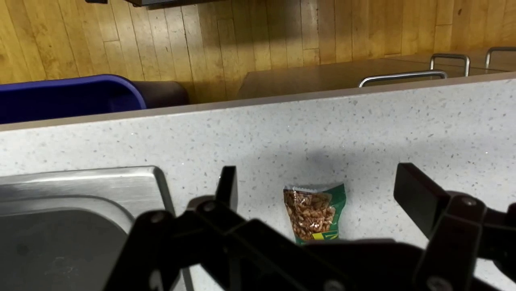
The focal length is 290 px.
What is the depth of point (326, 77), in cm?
81.6
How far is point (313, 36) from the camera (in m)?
1.053
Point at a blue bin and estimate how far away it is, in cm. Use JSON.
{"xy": [97, 94], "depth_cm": 65.9}
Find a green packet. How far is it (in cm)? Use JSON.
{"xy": [314, 204], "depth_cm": 25.3}
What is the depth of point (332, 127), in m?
0.246
